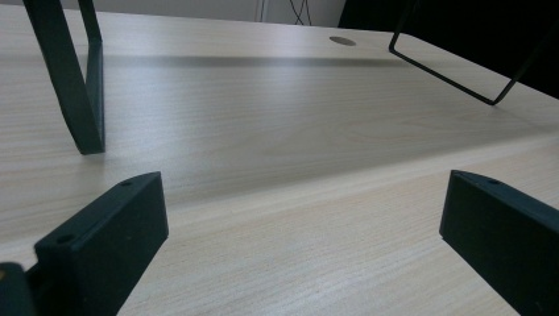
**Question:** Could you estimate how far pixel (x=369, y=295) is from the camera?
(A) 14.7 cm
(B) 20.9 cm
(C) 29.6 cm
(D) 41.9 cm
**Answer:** A

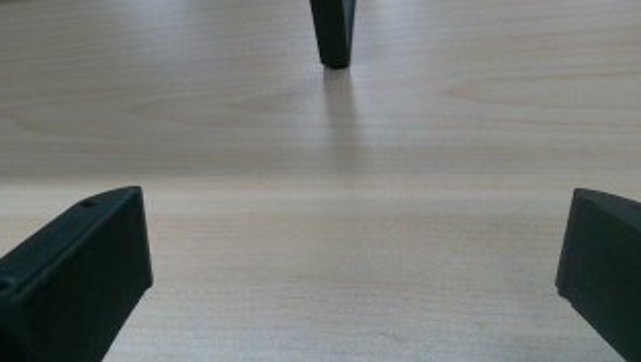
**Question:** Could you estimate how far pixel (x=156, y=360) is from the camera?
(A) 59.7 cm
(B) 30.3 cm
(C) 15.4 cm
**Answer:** C

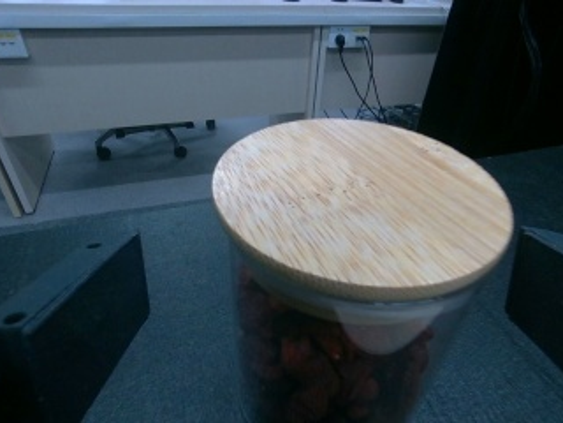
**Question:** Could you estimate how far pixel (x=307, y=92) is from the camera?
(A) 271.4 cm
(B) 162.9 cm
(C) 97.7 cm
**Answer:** B

